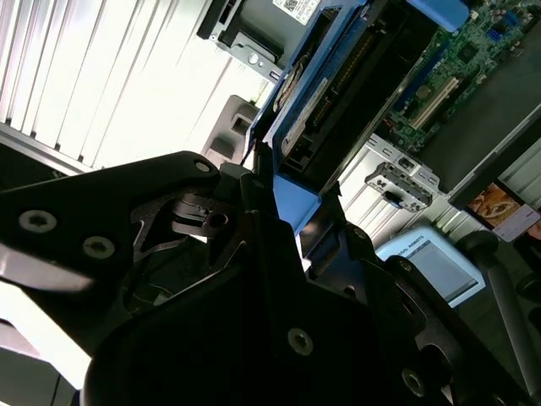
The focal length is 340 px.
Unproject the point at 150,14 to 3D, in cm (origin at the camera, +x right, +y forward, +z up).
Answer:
(-16.2, 45.5, 25.6)

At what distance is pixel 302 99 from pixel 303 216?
2.15 inches

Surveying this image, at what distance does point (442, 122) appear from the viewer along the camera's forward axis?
509mm

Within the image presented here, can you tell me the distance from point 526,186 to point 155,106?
64.6cm

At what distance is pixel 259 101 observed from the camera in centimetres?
51.3

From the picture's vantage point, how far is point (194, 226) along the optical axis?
0.11 m

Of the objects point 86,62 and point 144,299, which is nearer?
point 86,62

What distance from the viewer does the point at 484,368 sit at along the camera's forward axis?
0.296 feet

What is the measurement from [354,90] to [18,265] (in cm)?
11.6

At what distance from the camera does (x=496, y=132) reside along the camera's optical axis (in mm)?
387

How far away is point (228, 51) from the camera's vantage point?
12.59 inches

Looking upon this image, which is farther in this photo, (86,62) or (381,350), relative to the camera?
(86,62)

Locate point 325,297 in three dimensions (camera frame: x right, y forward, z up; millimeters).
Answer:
(14, 84, -24)

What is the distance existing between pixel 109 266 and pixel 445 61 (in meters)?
0.53

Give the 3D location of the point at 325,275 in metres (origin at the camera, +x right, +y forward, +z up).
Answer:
(0.020, 0.119, -0.026)

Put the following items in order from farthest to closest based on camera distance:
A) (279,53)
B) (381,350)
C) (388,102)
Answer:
1. (279,53)
2. (388,102)
3. (381,350)

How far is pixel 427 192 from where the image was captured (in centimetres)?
44.9

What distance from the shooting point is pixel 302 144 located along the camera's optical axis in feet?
0.45

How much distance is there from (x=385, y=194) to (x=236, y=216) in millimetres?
371

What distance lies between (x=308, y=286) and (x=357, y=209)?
0.55 m

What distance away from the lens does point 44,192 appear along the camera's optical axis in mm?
72

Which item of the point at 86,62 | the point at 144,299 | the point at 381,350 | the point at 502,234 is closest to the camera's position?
the point at 381,350
